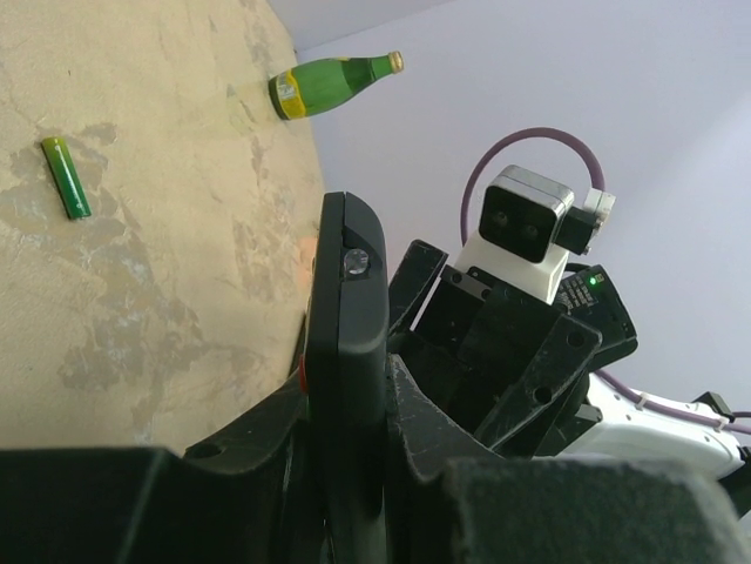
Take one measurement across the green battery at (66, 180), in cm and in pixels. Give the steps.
True span: about 4.3 cm
Edge pixels: (51, 137), (80, 218)
Span in pixels = sqrt((80 - 51)^2 + (218 - 137)^2) = 86 px
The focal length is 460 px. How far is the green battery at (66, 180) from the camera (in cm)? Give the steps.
Depth = focal length * true span / span in pixels = 460 * 4.3 / 86 = 23.0 cm
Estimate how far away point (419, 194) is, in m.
0.83
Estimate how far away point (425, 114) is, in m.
0.84
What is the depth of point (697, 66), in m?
0.76
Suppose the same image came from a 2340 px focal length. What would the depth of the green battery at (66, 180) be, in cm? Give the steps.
Depth = focal length * true span / span in pixels = 2340 * 4.3 / 86 = 117.0 cm
